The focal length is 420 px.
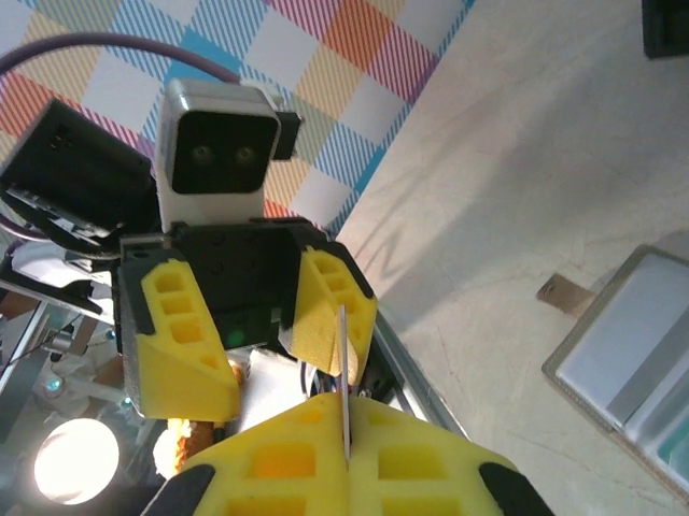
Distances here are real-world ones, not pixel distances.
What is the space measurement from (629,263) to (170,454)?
2.376 feet

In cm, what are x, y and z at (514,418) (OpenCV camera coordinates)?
(12.2, 11.1, 29.4)

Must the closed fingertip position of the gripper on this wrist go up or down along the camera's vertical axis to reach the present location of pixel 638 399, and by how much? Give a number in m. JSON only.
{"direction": "down", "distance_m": 0.041}

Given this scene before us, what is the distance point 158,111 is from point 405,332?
1.655 ft

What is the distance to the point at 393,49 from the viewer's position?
68.7 cm

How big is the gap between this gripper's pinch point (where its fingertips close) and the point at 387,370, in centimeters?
35.2

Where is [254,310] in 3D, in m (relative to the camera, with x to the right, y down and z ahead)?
(-0.044, 0.027, 0.222)

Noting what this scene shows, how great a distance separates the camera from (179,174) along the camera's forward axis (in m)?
0.180

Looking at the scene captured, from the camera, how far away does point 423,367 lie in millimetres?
396

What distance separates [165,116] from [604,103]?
337 mm

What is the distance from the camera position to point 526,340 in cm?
31.1

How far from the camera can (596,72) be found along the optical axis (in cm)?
35.8

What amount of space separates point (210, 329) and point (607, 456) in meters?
0.230

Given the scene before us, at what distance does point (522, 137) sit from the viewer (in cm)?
40.6

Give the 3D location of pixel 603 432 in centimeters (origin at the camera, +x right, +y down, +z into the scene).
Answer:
(15.2, 10.0, 24.1)

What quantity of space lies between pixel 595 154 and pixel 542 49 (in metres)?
0.177

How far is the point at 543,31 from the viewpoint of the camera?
446 millimetres

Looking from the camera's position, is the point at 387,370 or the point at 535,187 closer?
the point at 535,187

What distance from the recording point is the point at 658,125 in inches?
11.40

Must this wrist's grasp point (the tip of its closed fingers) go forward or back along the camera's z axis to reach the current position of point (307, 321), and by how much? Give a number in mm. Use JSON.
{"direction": "forward", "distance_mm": 109}

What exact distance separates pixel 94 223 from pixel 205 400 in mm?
144

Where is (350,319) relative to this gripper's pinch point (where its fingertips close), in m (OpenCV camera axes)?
(0.003, -0.010, 0.086)

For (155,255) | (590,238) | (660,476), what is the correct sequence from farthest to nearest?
(590,238), (660,476), (155,255)

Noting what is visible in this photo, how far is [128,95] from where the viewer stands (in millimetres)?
628

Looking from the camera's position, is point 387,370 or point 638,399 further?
point 387,370

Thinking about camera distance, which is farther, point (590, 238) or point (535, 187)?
point (535, 187)

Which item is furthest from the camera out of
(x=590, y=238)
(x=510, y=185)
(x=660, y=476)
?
(x=510, y=185)
